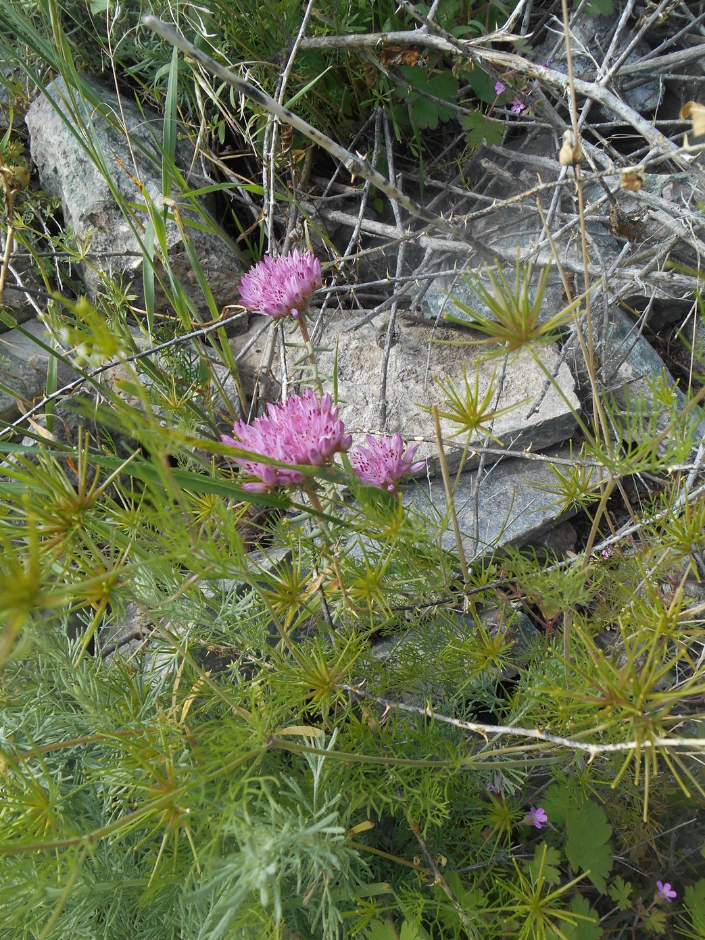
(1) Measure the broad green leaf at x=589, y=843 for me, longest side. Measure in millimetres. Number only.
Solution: 43
